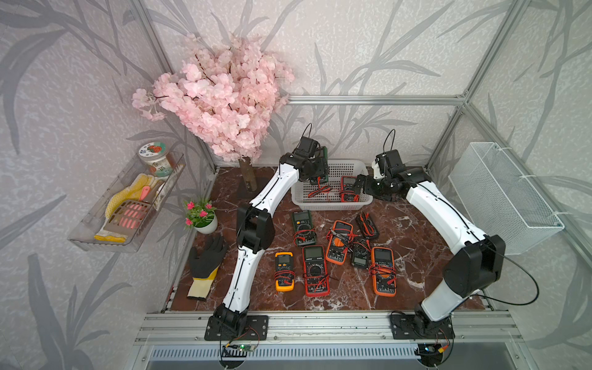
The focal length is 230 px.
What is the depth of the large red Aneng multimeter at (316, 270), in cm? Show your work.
Endpoints: (304, 272), (327, 269)
Actual size ≈ 8.5 cm
Size in pixels = √((327 - 304)² + (272 - 269)²) = 23 px
Distance = focal length · actual size / size in pixels = 230 · 8.5 / 23 = 85.0 cm
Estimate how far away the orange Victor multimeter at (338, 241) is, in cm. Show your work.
Endpoints: (333, 262), (344, 220)
Actual size ≈ 17.7 cm
Size in pixels = √((344 - 333)² + (262 - 220)²) = 43 px
Distance = focal length · actual size / size in pixels = 230 · 17.7 / 43 = 94.7 cm
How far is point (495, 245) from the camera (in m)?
0.450
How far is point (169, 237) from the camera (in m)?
0.914
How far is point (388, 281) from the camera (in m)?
0.811
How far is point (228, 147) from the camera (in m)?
0.715
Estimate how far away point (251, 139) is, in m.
0.743
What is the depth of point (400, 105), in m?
1.018
